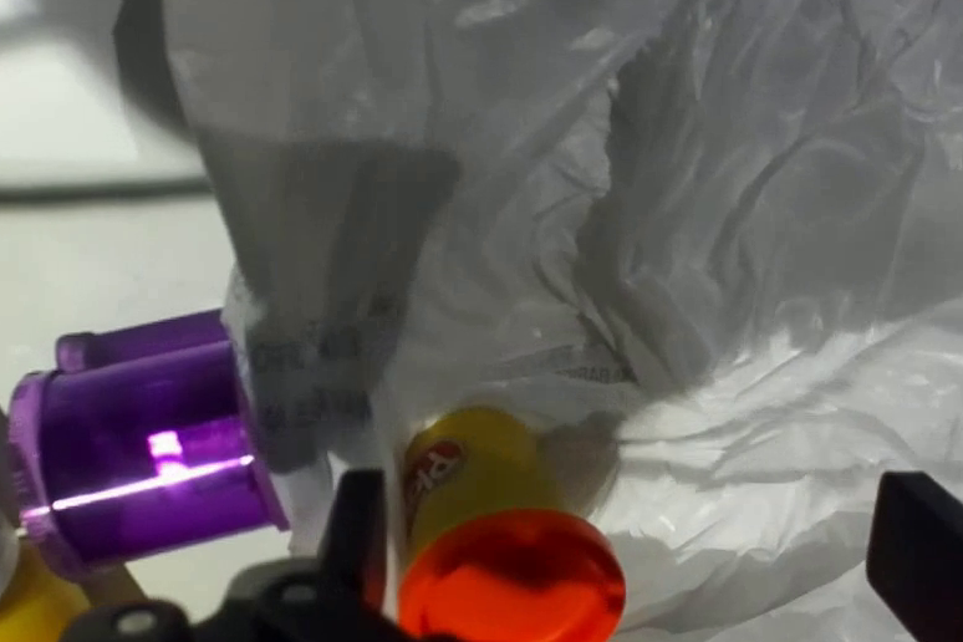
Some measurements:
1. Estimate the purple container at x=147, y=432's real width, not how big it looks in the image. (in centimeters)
The estimated width of the purple container at x=147, y=432 is 4.6 cm.
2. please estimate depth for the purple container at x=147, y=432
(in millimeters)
The camera sees the purple container at x=147, y=432 at a depth of 186 mm.
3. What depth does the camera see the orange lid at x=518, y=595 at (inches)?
The camera is separated from the orange lid at x=518, y=595 by 7.9 in.
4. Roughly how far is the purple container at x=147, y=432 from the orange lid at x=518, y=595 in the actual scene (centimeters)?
The Euclidean distance from the purple container at x=147, y=432 to the orange lid at x=518, y=595 measures 8.6 cm.
